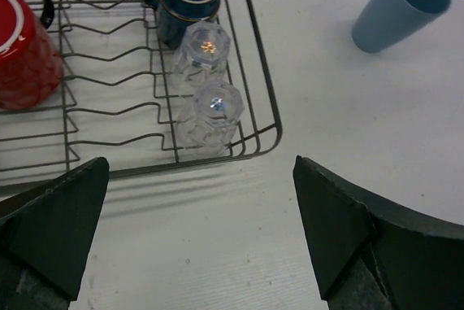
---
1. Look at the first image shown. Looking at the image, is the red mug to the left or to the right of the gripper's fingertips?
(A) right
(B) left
B
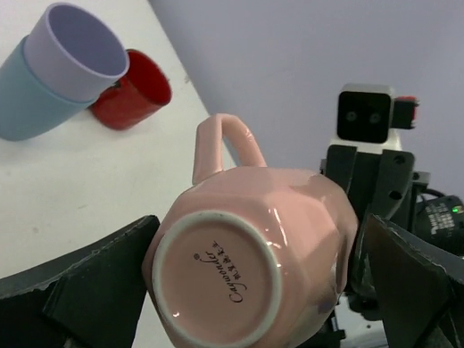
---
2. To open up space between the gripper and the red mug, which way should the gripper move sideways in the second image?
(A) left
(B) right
B
